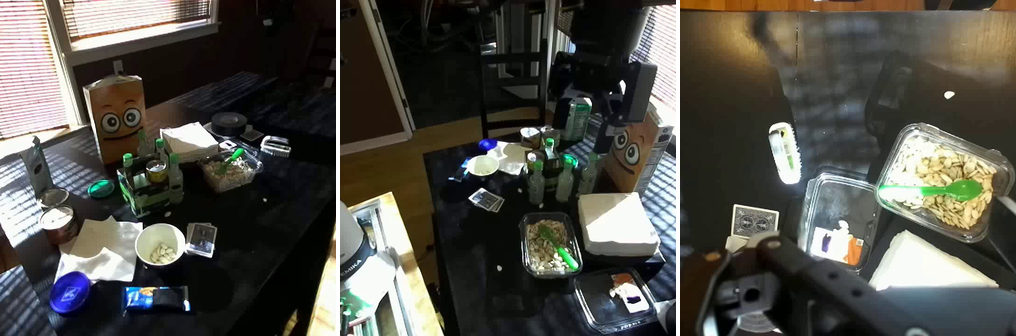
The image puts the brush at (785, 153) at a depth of 21.1 in.
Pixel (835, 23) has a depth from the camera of 23.0 in.
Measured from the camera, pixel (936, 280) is 21.9 in away.
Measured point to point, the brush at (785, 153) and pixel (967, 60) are 13.0 in apart.
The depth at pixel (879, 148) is 23.4 in.
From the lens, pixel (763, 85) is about 24.0 in away.
